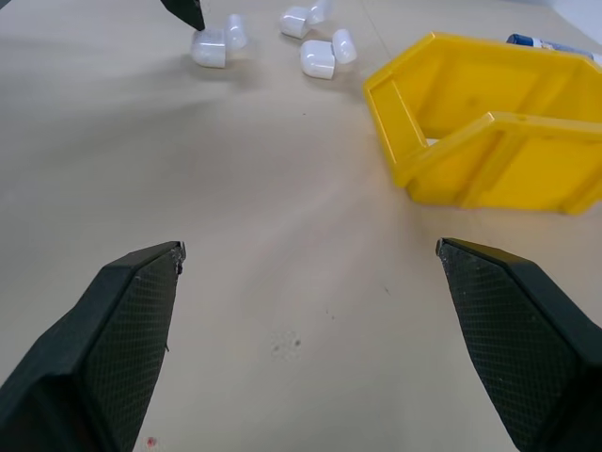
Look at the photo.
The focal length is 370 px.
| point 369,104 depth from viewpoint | 315 mm. |
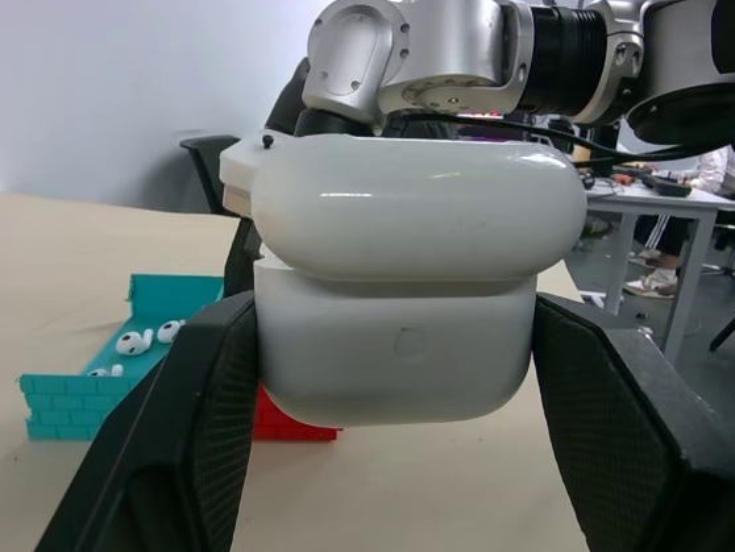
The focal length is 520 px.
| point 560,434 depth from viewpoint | 85 mm. |
